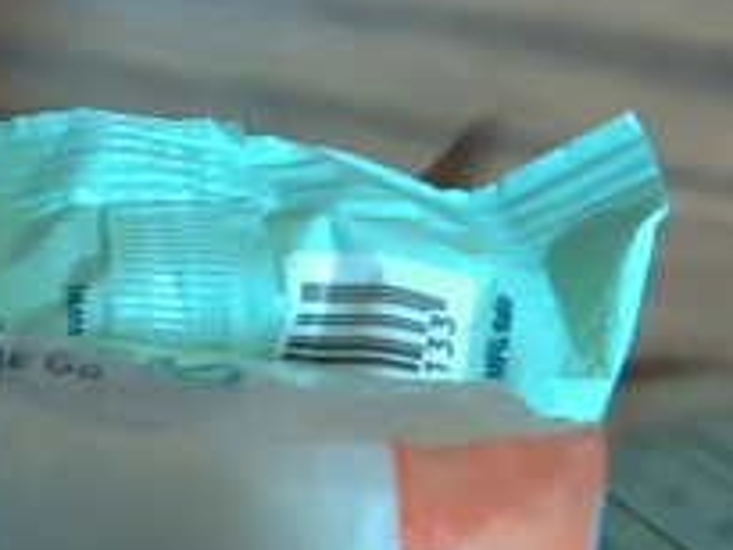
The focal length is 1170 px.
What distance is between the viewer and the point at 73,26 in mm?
97

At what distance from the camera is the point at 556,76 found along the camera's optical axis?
115 millimetres

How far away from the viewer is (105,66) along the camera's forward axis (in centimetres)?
9.9

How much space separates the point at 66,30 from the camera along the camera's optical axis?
97 mm

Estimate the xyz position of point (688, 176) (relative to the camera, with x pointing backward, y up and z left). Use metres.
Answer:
(-0.123, 0.009, -0.029)

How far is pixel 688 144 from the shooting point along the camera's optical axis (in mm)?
122

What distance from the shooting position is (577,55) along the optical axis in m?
0.115

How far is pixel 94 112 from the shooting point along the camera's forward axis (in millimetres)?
94

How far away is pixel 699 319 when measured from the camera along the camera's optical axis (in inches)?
5.05

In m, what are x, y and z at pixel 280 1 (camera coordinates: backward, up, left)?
(-0.103, 0.023, 0.008)

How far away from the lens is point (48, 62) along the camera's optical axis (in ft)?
0.317
